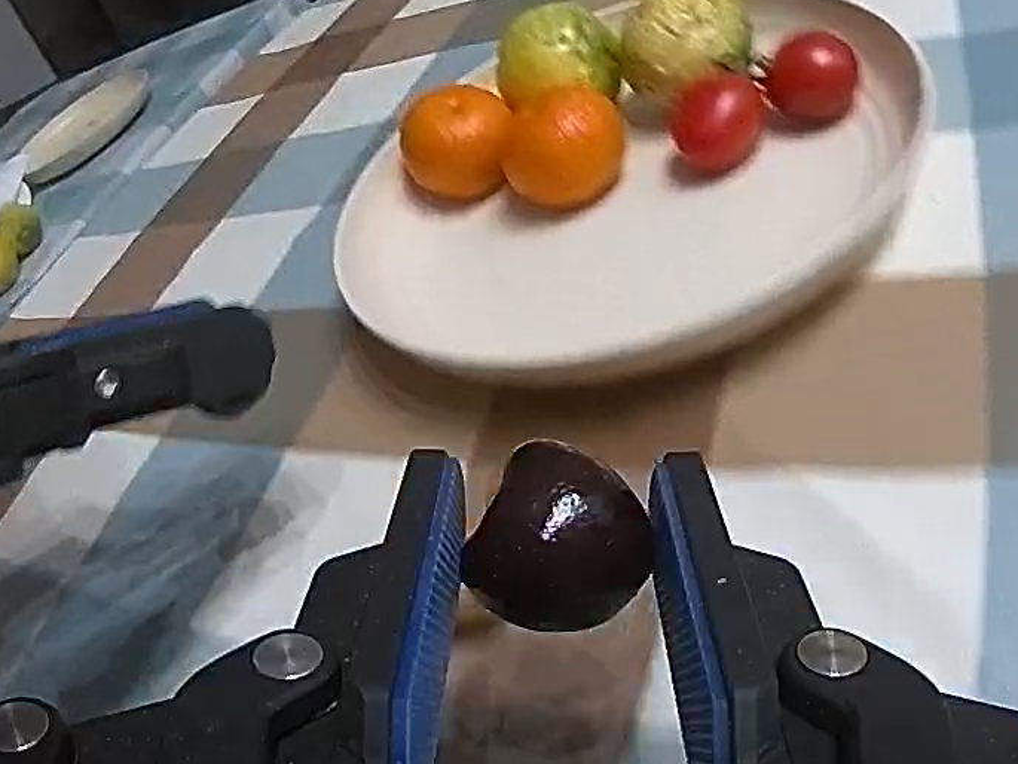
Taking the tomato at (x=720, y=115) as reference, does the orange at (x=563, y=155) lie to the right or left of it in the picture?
Left.

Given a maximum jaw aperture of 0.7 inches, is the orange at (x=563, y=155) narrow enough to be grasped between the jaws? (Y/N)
N.

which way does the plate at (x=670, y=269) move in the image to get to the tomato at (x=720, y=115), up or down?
Up.

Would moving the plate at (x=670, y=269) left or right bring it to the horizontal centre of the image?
Left.

